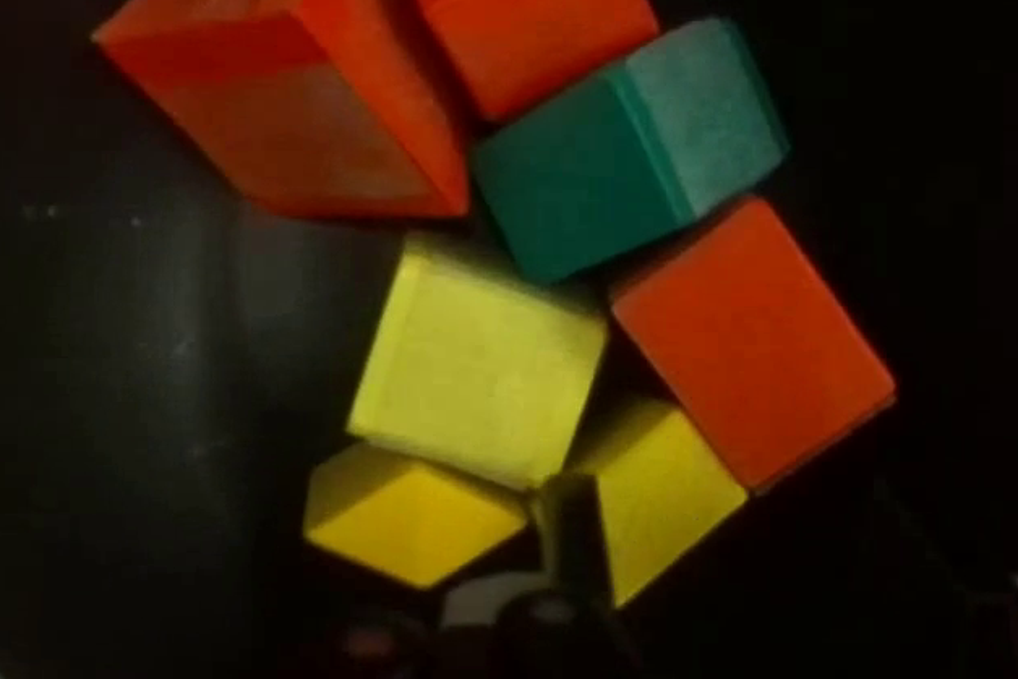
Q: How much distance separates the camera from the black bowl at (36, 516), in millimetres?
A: About 161 mm
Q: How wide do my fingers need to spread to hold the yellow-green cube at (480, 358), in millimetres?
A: About 33 mm
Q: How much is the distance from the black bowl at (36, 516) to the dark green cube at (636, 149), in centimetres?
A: About 9.5 cm
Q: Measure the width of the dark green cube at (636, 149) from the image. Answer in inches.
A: About 1.0 in
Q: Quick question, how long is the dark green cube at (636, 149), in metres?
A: About 0.043 m
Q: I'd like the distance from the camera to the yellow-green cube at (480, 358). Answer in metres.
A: About 0.179 m
